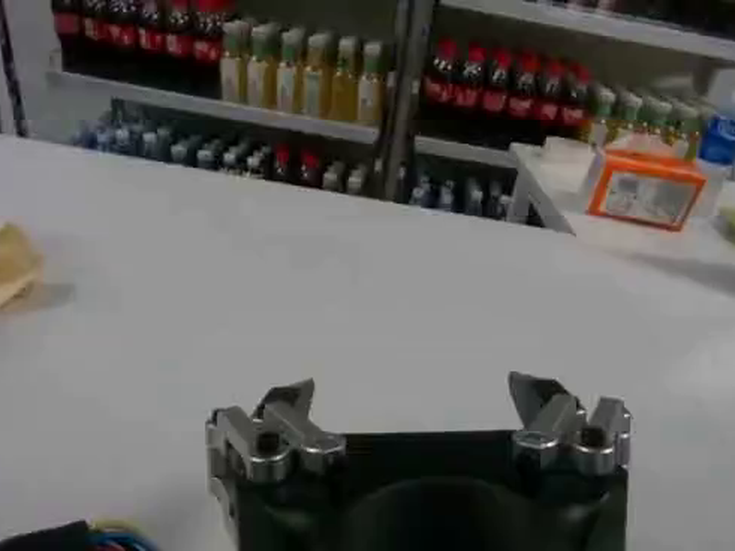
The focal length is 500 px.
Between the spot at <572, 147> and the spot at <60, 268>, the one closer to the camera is the spot at <60, 268>.
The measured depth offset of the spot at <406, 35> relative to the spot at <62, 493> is 92 cm.
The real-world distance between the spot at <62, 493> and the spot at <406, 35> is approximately 116 cm.
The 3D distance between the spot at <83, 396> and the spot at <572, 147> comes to 100 cm.
